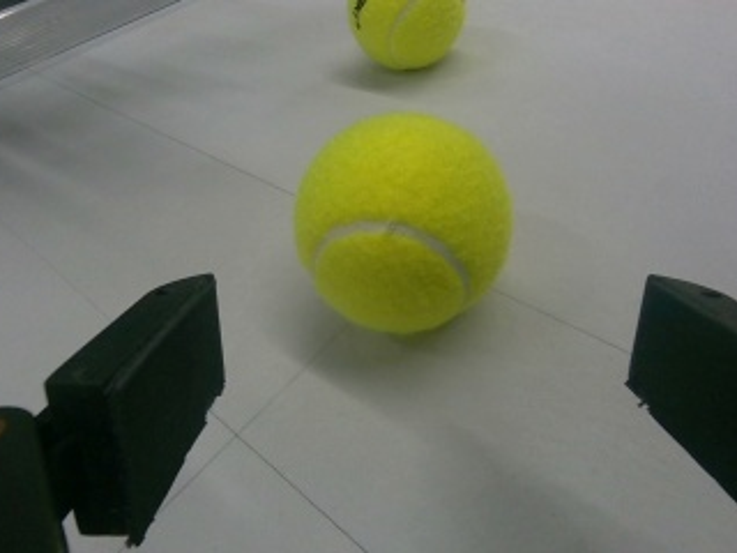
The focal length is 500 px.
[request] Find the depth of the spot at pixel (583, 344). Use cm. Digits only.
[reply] 15.8
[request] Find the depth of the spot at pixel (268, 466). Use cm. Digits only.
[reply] 14.5
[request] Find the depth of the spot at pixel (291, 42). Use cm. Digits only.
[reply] 35.5
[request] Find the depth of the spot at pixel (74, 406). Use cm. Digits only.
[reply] 6.2
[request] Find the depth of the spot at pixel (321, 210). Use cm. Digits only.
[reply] 13.6
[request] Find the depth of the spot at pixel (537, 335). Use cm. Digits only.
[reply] 16.3
